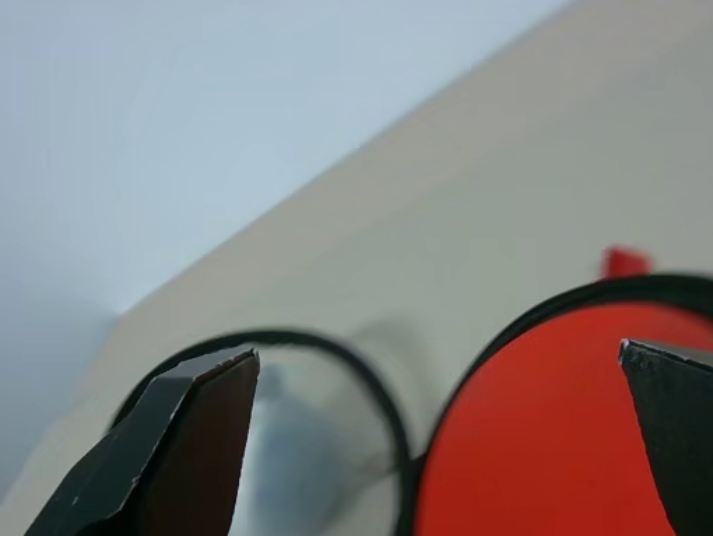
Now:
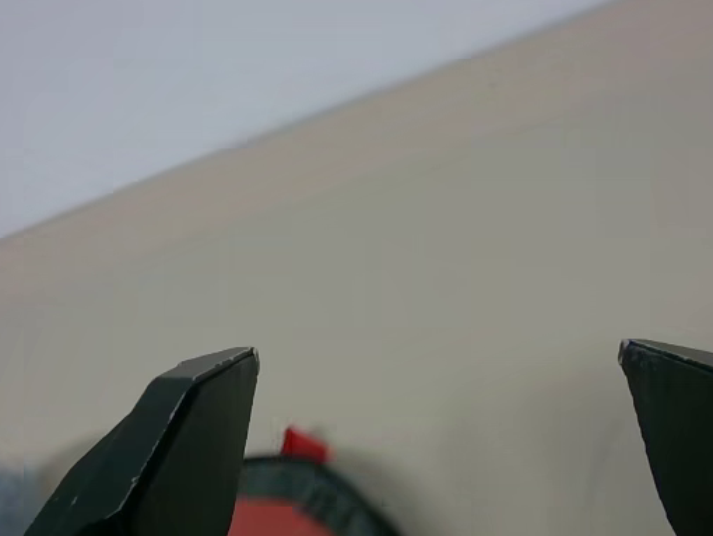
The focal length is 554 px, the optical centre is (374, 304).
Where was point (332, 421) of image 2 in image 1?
hidden
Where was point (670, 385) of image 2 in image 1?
on the gripper
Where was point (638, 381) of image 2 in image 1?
on the gripper
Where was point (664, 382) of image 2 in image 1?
on the gripper
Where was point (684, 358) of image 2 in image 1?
on the gripper
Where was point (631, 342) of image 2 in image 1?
on the gripper
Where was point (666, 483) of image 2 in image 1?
on the gripper
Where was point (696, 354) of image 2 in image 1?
on the gripper
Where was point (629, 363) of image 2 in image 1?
on the gripper
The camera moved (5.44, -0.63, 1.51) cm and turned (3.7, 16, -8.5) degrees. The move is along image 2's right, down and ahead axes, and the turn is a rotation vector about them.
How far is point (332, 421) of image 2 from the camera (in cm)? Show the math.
Same point in image 1: hidden, so can't triangulate
Depth by eye ≈ 24.8 cm
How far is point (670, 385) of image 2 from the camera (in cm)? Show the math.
Same point in image 1: it moves with the camera, so can't triangulate
Depth by eye ≈ 8.7 cm
